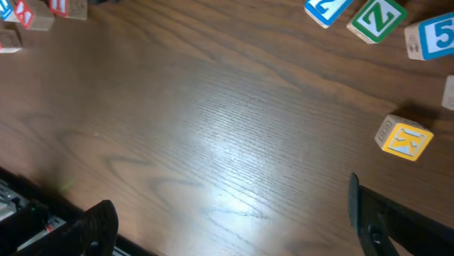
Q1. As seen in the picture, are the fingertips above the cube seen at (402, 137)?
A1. No.

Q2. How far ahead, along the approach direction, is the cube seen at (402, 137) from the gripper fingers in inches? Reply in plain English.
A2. 4.6 inches.

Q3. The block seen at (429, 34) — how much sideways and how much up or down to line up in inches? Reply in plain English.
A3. Approximately 6.4 inches right and 2.5 inches up.

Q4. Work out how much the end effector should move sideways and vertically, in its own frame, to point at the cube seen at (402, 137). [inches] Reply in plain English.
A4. Move the gripper 6.4 inches right and 1.0 inches down.

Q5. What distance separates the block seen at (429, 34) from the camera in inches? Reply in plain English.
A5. About 7.1 inches.

